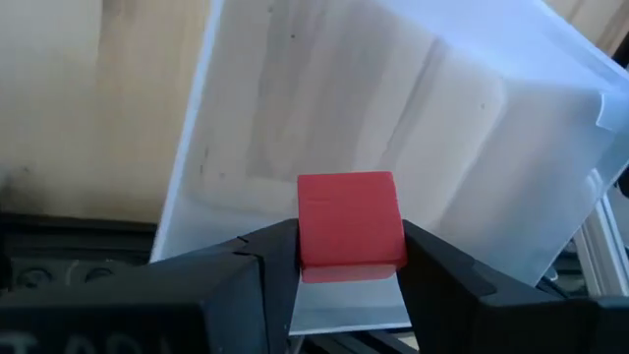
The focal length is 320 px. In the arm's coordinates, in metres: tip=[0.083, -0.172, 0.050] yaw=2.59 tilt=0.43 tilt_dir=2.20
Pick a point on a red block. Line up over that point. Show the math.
Red block: pixel (349, 221)
Spot straight below the gripper: (347, 235)
Error right in the picture ≈ -0.005 m
Error up in the picture ≈ 0.013 m
Picture right, in the arm's axes = (cos(yaw), sin(yaw)) = (cos(2.59), sin(2.59)) = (-0.852, 0.524)
Picture up, in the arm's axes = (-sin(yaw), cos(yaw)) = (-0.524, -0.852)
Move = error right · picture right + error up · picture up = -0.005 · (-0.852, 0.524) + 0.013 · (-0.524, -0.852) = (-0.003, -0.014) m
New position = tip + move = (0.083, -0.172) + (-0.003, -0.014) = (0.080, -0.186) m
Distance to move = √((-0.003)² + (-0.014)²) = 0.014 m
Already lined up (within 0.02 m)? 0.014 < 0.02, so yes
